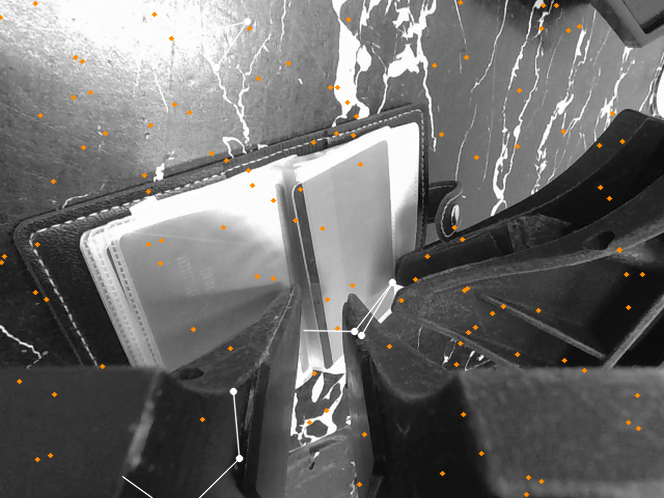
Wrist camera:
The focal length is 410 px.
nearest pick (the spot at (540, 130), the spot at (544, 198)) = The spot at (544, 198)
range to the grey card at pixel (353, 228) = 16.2 cm
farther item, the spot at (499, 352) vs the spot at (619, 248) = The spot at (499, 352)
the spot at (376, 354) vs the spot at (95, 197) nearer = The spot at (376, 354)
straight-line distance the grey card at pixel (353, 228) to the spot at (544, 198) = 8.8 cm
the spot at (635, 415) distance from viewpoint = 3.1 cm
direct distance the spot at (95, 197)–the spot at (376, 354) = 8.7 cm
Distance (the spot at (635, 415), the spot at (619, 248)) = 12.3 cm
